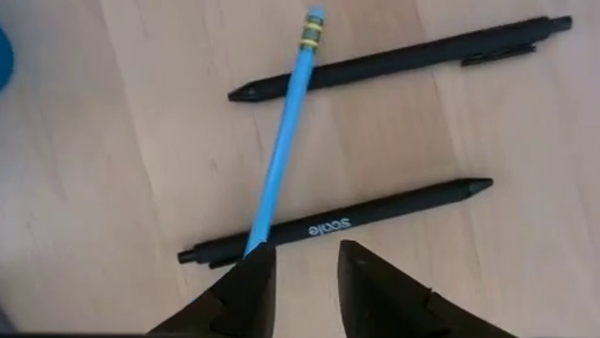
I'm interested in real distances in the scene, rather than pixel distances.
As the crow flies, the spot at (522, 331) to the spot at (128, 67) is 22.4 cm.
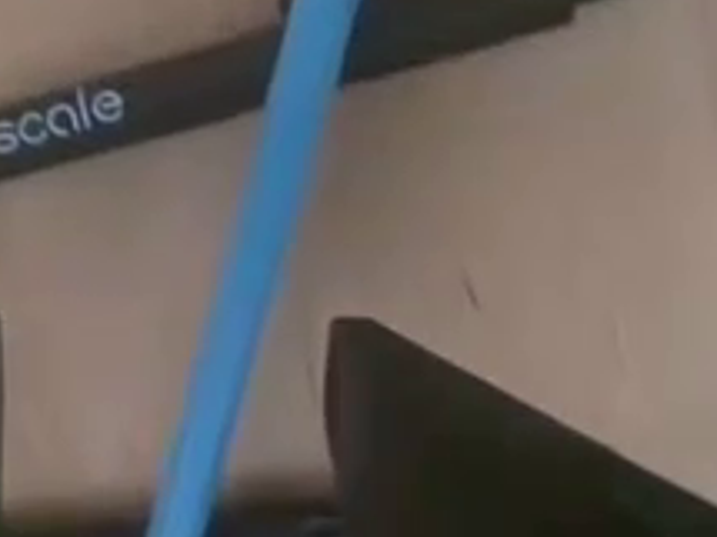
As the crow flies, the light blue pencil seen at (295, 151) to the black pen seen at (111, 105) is 2.4 cm.
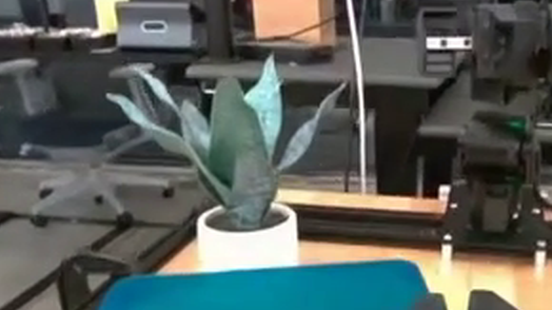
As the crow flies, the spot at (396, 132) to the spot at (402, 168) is 6.4 cm.
